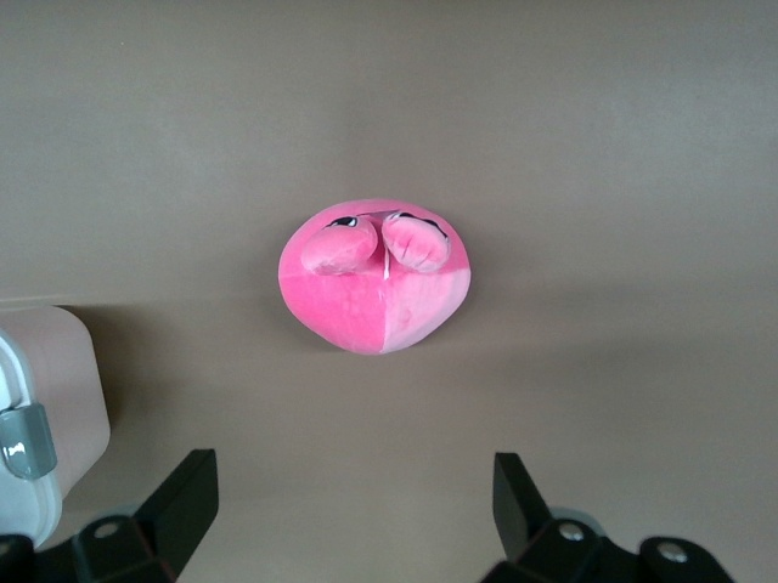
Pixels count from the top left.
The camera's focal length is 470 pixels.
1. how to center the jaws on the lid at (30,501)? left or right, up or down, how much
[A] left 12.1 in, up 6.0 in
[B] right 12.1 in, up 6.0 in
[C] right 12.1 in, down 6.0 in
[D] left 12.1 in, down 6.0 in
D
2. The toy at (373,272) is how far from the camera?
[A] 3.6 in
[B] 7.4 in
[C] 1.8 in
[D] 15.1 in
D
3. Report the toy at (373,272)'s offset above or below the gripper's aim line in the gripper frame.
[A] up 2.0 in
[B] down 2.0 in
A
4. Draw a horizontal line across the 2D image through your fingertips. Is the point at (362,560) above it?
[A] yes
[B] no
B
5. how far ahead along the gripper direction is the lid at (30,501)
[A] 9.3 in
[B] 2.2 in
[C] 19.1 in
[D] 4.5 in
A
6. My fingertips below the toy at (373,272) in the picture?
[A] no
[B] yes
B
